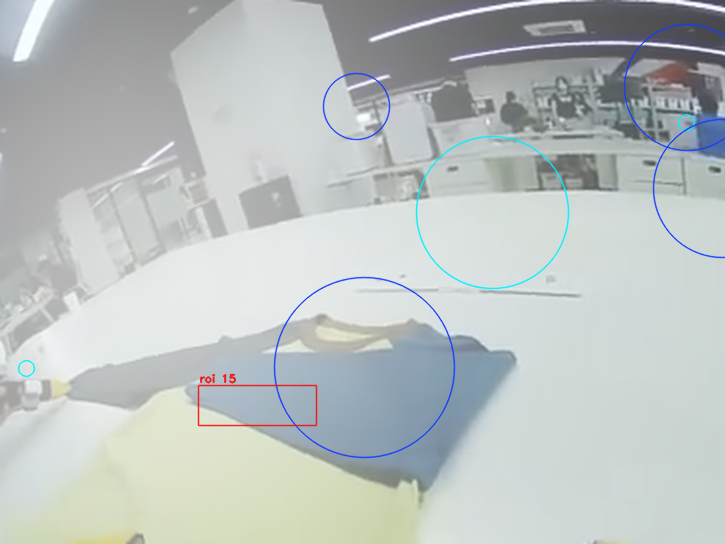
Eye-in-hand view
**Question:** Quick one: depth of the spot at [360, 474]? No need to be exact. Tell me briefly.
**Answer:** Somewhere near 23 centimeters.

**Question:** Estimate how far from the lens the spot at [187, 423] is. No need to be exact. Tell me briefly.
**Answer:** Looks like 32 centimeters.

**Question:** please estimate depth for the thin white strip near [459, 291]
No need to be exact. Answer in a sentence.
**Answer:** The camera is 46 centimeters from the thin white strip near [459, 291].

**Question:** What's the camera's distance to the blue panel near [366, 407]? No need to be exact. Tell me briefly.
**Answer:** Roughly 28 centimeters from the viewpoint.

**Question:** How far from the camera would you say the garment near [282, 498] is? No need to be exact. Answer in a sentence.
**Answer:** It's about 22 centimeters away.

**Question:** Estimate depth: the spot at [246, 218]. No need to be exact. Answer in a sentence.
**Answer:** The depth is 287 centimeters.

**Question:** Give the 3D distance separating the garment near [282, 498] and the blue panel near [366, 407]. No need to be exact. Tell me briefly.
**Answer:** Somewhere around 10 centimeters.

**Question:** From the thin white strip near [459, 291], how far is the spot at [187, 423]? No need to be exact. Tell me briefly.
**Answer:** Approximately 33 centimeters.

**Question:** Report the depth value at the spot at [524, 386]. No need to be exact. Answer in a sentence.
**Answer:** The camera is 27 centimeters from the spot at [524, 386].

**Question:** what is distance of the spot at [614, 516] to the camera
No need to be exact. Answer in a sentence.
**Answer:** The camera is 15 centimeters from the spot at [614, 516].

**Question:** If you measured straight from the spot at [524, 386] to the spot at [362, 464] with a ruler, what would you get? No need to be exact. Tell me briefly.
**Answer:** About 14 centimeters apart.

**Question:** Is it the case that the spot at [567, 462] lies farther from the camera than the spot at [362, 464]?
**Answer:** No.

